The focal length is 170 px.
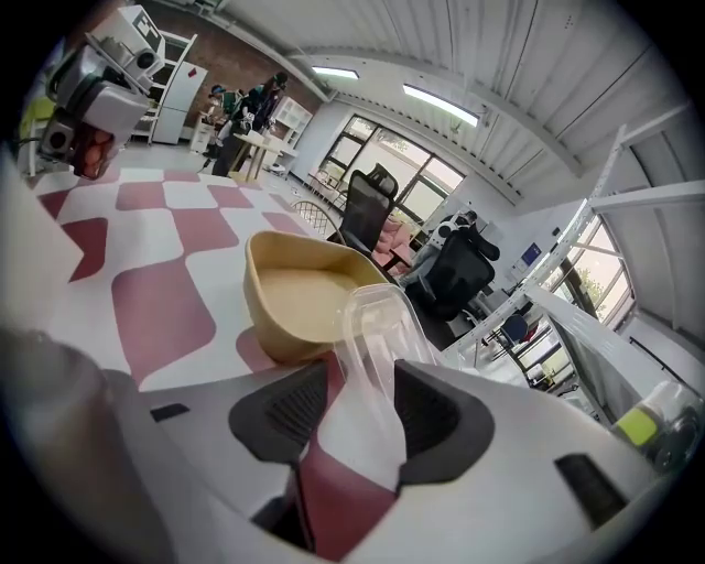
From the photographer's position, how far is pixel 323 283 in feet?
0.663

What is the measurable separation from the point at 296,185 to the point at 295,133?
188.9 cm

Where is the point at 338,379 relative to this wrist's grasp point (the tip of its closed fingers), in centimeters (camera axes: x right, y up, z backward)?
(-0.7, -2.9, -1.8)

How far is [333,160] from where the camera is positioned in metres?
4.047

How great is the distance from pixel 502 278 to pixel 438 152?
10.131ft

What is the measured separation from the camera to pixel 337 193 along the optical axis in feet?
13.147

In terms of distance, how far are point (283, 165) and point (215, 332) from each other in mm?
5693

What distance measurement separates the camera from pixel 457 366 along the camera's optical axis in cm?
47.0

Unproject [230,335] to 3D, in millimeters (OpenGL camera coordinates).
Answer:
(-88, -39, -99)

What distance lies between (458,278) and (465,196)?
9.550ft

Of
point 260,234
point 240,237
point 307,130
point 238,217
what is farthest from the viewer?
point 307,130

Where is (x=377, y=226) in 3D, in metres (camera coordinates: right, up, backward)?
(0.182, 0.456, -1.381)

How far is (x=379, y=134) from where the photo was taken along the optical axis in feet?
11.209

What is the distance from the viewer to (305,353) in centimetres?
10.0

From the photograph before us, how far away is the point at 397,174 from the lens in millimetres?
3546

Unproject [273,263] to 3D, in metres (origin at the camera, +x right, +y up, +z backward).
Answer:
(-0.086, 0.017, -0.164)

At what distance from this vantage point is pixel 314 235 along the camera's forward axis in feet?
1.004

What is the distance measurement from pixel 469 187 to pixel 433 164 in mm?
999

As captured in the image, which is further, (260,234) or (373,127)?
(373,127)

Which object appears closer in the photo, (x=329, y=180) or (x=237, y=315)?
(x=237, y=315)

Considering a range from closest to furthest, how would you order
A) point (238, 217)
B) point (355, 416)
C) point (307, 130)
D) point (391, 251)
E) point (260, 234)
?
point (355, 416)
point (260, 234)
point (238, 217)
point (391, 251)
point (307, 130)

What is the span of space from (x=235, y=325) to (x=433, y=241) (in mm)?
2817

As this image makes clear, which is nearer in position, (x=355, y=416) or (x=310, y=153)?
(x=355, y=416)

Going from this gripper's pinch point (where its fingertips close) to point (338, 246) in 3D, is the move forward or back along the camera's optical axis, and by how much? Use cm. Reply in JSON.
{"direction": "forward", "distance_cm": 10.5}

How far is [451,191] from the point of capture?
3180 millimetres

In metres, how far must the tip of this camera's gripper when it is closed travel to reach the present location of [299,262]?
0.124

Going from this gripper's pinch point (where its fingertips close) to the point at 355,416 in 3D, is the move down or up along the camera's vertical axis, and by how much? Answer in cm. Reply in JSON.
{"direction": "down", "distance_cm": 5.2}
